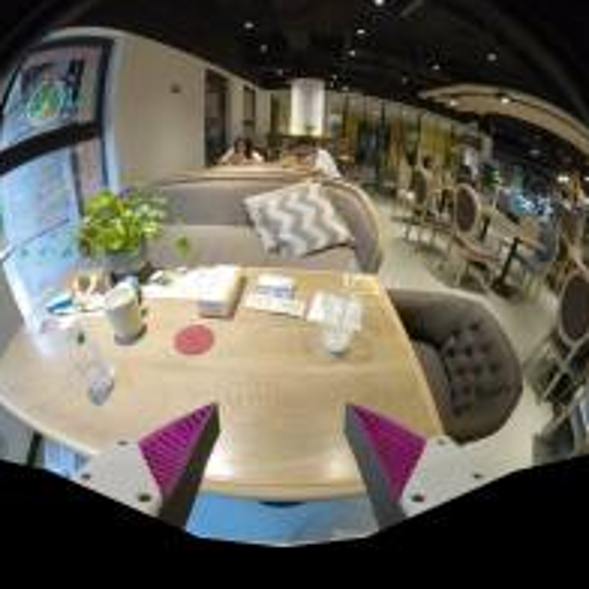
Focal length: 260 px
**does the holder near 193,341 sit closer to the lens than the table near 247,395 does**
Nope.

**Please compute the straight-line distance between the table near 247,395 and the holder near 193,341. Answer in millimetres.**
181

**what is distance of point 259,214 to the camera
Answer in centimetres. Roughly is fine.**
145

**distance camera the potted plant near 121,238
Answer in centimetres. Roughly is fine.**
58

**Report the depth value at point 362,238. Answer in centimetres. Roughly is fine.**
134

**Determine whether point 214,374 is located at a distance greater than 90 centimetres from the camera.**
Nope.

